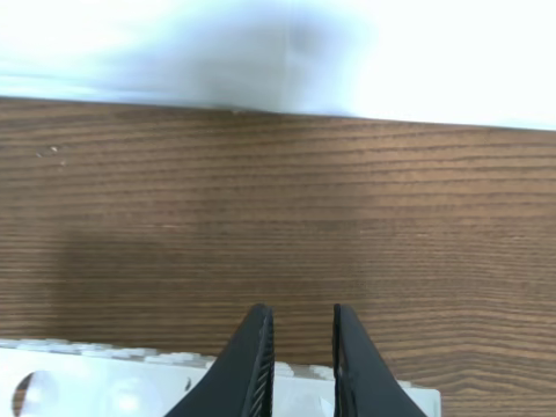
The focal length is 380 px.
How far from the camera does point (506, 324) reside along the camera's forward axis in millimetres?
224

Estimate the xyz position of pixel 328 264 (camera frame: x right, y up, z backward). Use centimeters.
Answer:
(3.1, -3.5, -23.2)

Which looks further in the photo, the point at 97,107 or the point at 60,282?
the point at 97,107

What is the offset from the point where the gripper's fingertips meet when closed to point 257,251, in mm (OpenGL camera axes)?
(-19, 5, -134)

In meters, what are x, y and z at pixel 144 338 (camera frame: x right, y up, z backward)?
(-0.074, -0.072, -0.214)

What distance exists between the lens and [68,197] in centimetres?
24.2

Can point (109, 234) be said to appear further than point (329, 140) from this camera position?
No

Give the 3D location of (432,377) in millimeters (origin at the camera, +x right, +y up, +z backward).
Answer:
(90, -98, -213)

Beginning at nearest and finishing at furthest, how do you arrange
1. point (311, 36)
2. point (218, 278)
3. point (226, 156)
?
1. point (311, 36)
2. point (218, 278)
3. point (226, 156)

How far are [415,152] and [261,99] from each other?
0.371 feet

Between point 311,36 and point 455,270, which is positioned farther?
point 455,270

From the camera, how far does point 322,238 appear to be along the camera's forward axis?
9.36 inches

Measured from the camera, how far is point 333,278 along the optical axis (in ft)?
0.753

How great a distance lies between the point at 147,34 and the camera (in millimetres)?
209

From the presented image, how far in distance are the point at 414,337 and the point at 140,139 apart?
214 millimetres

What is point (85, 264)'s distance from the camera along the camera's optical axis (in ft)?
0.747

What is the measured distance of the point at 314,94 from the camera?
24.8 cm

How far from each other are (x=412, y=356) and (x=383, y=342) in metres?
0.019

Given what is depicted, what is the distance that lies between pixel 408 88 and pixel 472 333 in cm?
15.8

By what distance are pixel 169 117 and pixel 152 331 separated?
139 mm

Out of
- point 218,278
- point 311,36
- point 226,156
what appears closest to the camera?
point 311,36

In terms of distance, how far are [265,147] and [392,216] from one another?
9.6cm

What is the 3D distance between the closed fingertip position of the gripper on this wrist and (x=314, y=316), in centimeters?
12.7

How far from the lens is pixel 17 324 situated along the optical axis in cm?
21.6

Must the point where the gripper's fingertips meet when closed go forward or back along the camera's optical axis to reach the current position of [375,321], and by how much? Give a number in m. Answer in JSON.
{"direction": "forward", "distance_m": 0.123}

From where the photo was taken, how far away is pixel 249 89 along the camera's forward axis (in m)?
0.247

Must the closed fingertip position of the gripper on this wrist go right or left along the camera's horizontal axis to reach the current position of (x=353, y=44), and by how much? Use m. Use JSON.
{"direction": "right", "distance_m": 0.036}
